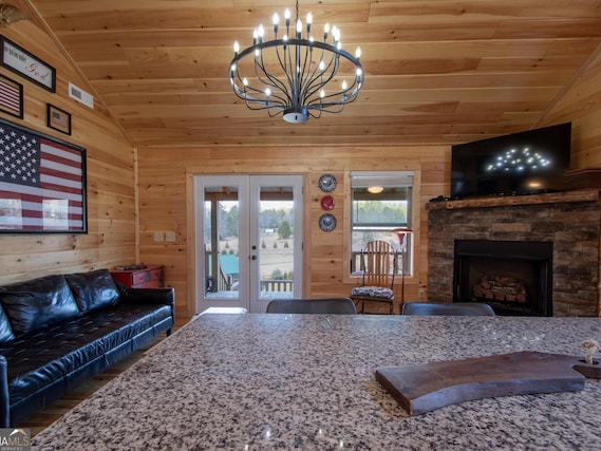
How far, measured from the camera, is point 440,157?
4.03m

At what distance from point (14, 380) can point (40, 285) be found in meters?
1.09

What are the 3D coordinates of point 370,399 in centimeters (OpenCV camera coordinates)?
(15, 36, 61)

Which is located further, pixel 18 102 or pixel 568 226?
pixel 568 226

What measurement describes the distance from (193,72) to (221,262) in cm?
246

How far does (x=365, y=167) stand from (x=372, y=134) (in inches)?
17.4

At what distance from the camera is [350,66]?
2989 mm

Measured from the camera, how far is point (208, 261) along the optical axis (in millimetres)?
4285

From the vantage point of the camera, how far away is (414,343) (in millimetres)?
918

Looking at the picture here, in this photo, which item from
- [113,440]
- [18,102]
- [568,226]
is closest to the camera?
[113,440]

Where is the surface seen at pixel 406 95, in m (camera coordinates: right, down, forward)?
(1.20, -1.47, 3.33)

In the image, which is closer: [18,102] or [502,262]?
[18,102]

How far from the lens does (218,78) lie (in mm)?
3194

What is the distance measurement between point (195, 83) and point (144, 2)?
82 centimetres

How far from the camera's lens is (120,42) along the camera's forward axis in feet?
9.41

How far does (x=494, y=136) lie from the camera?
3840mm

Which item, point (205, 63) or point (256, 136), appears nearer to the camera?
point (205, 63)

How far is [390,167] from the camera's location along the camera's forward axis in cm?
408

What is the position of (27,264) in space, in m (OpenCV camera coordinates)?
(-2.42, 0.35, 2.62)

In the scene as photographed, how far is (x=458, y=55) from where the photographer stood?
9.39 ft

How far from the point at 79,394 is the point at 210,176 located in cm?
285

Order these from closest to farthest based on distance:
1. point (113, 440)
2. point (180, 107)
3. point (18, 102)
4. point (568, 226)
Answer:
point (113, 440)
point (18, 102)
point (568, 226)
point (180, 107)

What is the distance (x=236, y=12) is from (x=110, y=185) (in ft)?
8.28
